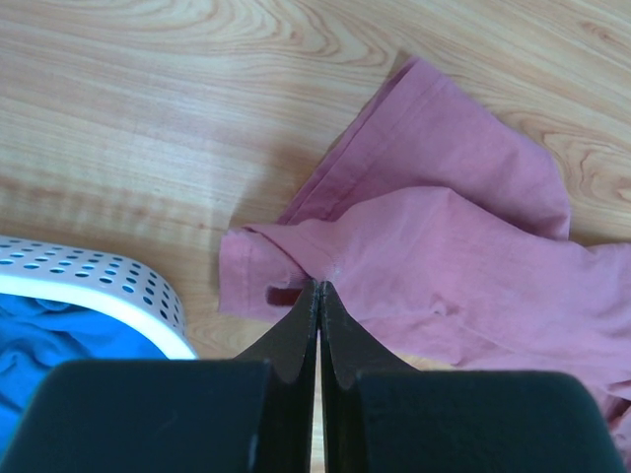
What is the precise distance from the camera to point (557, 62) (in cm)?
24.7

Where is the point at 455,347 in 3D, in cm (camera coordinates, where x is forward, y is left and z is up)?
(31.1, -10.9, -8.8)

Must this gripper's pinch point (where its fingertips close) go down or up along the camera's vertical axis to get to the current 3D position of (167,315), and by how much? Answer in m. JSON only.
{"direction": "down", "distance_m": 0.022}

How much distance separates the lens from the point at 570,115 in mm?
262

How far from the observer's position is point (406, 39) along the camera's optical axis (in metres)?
0.228

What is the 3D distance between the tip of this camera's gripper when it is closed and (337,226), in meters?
0.097

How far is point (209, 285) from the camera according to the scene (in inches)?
10.55

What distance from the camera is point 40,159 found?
0.221 metres

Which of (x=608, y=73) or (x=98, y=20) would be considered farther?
(x=608, y=73)

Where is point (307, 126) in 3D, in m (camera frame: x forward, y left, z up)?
(0.238, 0.009, 0.070)

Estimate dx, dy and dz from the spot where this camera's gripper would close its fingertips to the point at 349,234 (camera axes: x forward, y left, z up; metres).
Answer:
(0.085, -0.018, 0.024)

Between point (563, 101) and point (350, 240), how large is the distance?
0.576ft

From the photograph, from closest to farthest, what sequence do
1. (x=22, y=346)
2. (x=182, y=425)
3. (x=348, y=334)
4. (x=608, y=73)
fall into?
(x=182, y=425) → (x=348, y=334) → (x=22, y=346) → (x=608, y=73)

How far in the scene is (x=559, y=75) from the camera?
25.0 centimetres

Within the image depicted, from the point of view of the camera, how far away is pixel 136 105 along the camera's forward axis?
0.717 feet

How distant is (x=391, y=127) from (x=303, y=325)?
0.179m

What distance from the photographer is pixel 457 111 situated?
0.241m

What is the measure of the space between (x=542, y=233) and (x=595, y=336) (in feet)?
0.409

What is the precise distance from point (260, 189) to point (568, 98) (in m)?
0.216

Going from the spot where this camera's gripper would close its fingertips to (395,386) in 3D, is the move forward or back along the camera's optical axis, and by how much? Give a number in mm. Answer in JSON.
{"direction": "back", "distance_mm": 117}

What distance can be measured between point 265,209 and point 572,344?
0.927 ft

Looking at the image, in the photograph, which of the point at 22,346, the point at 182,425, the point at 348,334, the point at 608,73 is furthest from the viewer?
the point at 608,73

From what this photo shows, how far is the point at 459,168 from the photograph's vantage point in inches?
10.02

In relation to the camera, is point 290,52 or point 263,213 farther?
point 263,213

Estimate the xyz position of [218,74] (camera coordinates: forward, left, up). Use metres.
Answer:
(0.219, 0.060, 0.095)

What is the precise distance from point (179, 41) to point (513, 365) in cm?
34.4
